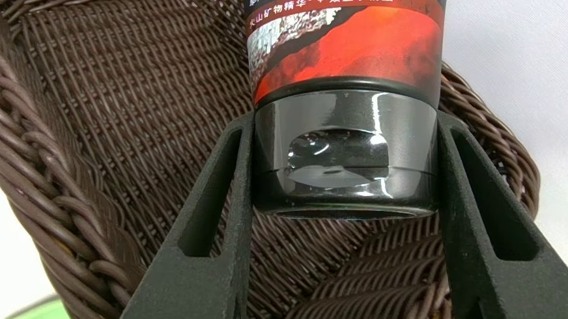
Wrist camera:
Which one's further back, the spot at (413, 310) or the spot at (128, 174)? the spot at (128, 174)
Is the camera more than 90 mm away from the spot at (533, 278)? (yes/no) no
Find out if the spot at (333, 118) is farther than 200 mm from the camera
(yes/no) no
